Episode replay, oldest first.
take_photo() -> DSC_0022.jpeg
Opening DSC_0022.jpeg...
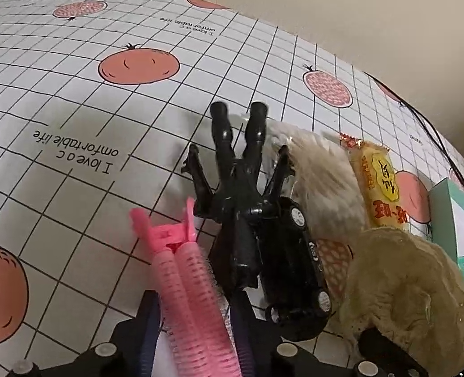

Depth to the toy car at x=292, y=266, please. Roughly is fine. 13cm
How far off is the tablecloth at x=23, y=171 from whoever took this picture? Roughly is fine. 14cm
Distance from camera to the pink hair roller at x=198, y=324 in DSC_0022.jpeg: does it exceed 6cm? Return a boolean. true
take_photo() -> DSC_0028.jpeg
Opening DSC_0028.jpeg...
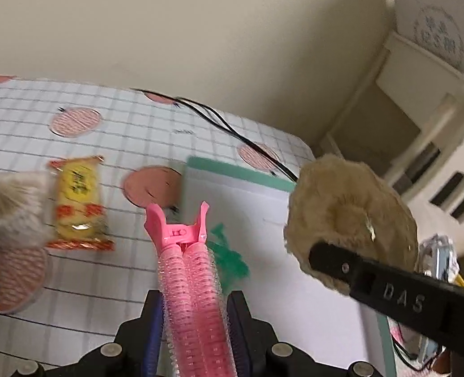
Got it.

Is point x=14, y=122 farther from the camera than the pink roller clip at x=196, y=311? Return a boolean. true
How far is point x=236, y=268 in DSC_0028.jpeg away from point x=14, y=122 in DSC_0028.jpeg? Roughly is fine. 32cm
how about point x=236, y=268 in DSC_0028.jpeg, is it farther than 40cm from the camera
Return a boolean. false
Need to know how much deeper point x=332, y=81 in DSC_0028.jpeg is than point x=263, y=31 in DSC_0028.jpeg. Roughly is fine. 7cm
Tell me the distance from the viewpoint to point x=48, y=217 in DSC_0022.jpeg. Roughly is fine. 13cm
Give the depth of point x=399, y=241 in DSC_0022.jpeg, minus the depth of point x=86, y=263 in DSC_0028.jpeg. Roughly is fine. -7cm
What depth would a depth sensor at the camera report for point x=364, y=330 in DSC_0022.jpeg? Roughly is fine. 13cm
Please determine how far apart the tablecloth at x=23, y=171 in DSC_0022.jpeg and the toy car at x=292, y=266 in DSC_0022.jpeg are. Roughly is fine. 17cm
